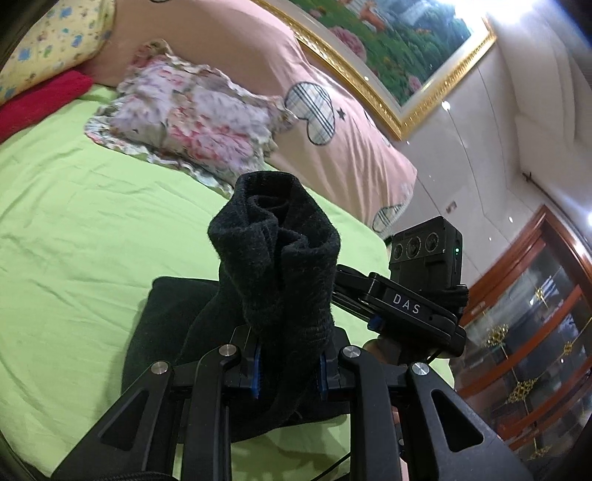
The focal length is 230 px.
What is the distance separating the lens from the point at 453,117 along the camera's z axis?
36.48 inches

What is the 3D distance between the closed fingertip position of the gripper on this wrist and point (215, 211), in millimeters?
377

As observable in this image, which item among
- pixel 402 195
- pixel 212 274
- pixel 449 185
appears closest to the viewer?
pixel 212 274

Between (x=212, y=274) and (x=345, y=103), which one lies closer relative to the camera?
(x=212, y=274)

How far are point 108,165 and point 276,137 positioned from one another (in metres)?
0.467

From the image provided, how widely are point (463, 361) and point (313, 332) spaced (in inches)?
104.69

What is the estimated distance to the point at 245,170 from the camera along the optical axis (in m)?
0.530

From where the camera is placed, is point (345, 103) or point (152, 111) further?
point (345, 103)

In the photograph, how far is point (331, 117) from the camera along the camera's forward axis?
66.0cm

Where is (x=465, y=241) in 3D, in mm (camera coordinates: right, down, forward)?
(1618, -66, 1697)

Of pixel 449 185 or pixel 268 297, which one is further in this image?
pixel 449 185

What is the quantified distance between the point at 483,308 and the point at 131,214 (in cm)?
256.6

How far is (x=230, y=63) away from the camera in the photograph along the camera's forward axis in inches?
16.26

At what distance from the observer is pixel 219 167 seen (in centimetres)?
49.2

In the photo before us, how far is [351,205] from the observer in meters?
0.890

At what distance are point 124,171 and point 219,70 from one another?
1.085 feet

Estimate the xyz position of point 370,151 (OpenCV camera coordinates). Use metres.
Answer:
(0.304, -0.383, 0.809)

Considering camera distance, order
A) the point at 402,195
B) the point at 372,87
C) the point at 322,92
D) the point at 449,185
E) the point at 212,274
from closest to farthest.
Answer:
the point at 212,274 → the point at 322,92 → the point at 372,87 → the point at 402,195 → the point at 449,185

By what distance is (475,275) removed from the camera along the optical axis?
166.2cm

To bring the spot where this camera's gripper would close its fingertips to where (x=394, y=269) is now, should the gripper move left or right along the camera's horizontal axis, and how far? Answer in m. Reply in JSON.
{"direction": "right", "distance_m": 0.085}

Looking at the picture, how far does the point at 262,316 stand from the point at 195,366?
35mm

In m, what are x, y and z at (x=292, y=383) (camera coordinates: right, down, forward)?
(0.000, 0.061, 0.089)

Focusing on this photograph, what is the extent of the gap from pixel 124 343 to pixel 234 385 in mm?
208

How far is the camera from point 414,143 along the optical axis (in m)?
1.015

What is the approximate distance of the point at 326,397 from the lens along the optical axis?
68 mm

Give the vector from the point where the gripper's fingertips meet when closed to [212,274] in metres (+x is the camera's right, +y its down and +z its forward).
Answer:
(-0.132, 0.009, 0.229)

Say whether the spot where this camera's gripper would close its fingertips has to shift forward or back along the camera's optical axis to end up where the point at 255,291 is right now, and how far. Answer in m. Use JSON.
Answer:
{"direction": "back", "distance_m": 0.054}
